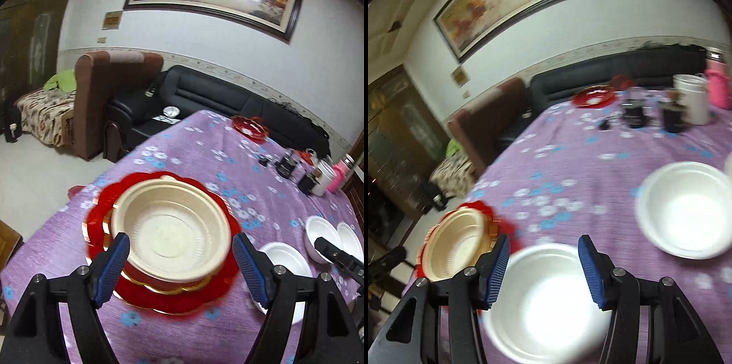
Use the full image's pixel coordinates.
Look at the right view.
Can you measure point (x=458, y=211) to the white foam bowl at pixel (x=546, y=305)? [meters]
0.228m.
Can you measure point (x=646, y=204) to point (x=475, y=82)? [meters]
2.492m.
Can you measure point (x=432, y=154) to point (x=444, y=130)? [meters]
0.527m.
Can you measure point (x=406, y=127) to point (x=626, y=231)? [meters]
3.395m.
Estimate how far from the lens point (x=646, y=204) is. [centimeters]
17.5cm.
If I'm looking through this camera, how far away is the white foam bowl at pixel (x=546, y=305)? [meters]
0.160m.
